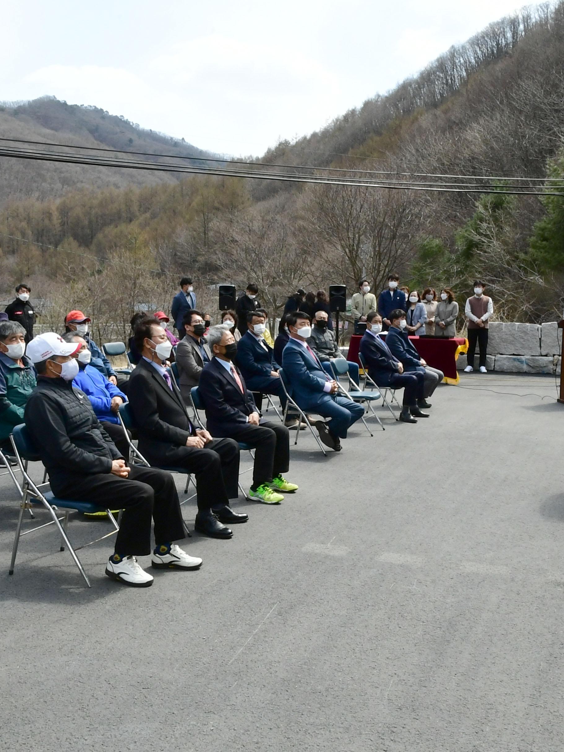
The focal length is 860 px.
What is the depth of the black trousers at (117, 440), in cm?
736.3
